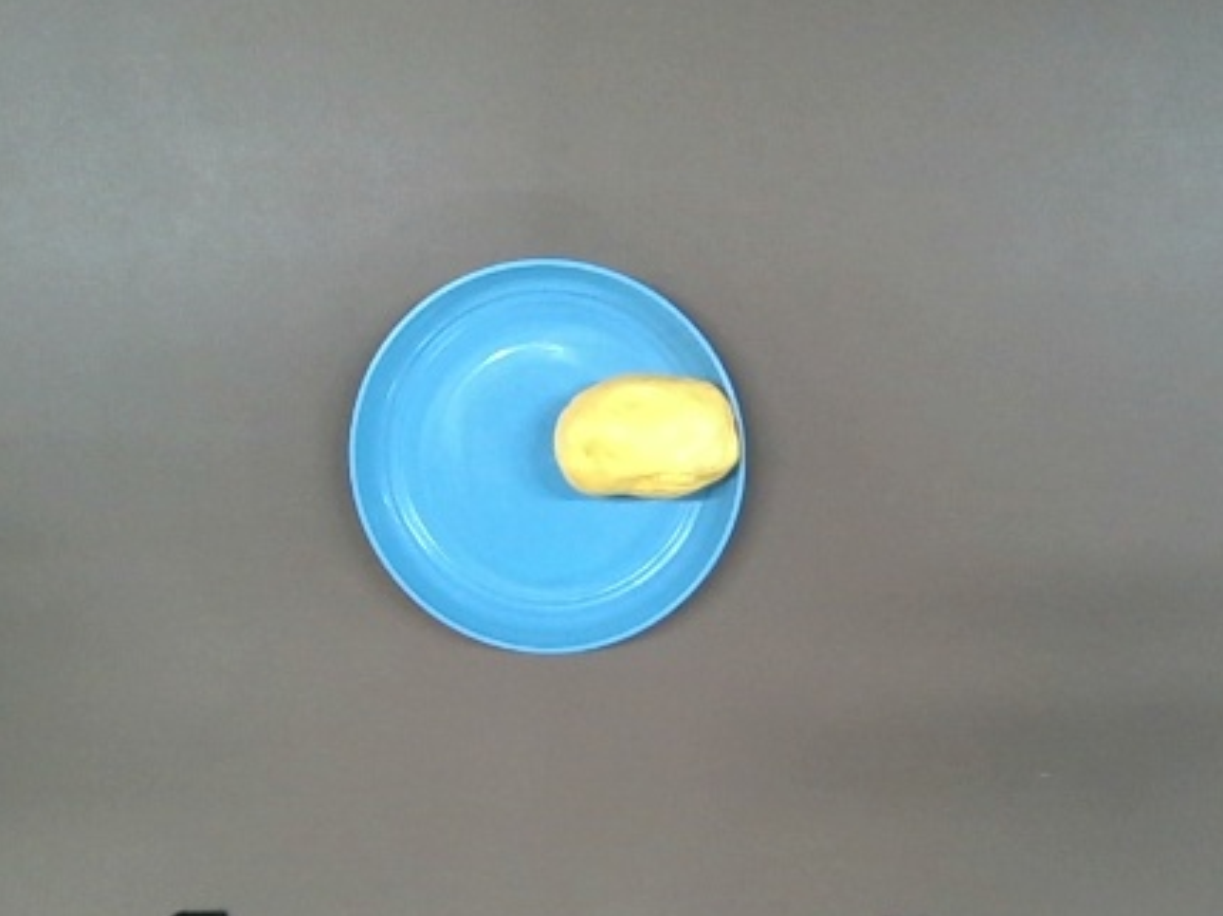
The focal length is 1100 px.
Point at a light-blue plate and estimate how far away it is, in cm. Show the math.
Location: (533, 564)
Edges: (547, 260), (547, 652)
Size in pixels = 652 − 260 = 392 px
Real size ≈ 20.0 cm
Depth = focal length × real size ÷ size in pixels = 1100 × 20.0 ÷ 392 = 56.1 cm
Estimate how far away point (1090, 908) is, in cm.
62.0
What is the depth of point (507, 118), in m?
0.55
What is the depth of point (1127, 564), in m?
0.58
